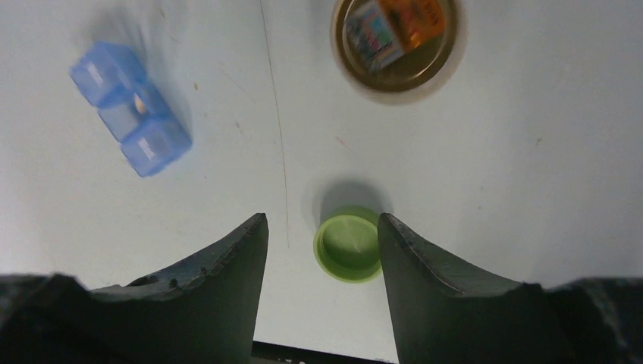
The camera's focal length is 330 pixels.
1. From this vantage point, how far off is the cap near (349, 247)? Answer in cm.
about 22.5cm
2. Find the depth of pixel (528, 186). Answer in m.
about 0.186m
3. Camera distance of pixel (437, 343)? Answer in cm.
about 7.3cm
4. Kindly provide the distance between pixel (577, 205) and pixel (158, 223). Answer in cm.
about 29.3cm
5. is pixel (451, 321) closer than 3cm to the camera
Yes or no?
no
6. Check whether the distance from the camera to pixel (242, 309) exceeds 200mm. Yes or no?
no
